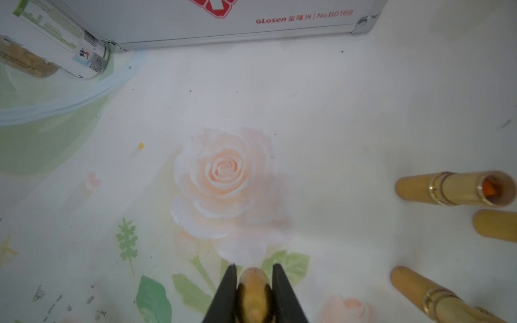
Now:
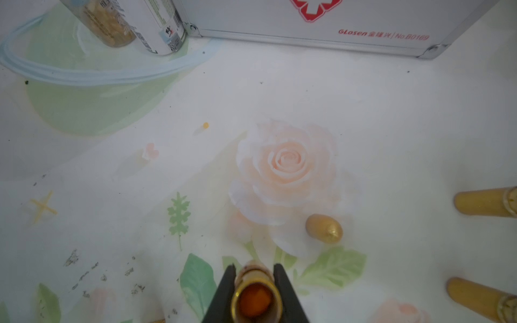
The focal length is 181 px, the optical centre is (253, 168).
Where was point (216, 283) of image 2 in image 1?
[169, 301]
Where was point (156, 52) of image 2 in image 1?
[80, 76]
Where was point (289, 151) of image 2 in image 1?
[225, 160]
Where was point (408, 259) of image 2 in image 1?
[351, 254]
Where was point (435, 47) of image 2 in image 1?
[364, 20]
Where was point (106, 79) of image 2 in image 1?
[40, 113]
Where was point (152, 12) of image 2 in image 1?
[54, 39]
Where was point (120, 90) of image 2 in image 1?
[55, 122]
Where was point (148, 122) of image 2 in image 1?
[86, 151]
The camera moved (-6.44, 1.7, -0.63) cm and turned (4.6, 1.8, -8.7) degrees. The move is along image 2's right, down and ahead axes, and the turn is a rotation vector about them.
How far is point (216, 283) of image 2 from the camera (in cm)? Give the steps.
In image 1: (169, 301)
Lens distortion: small, but non-square pixels can throw off triangulation
Estimated depth: about 15.6 cm
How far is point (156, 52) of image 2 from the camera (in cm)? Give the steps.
In image 1: (80, 76)
Lens distortion: small, but non-square pixels can throw off triangulation
Estimated depth: about 19.5 cm
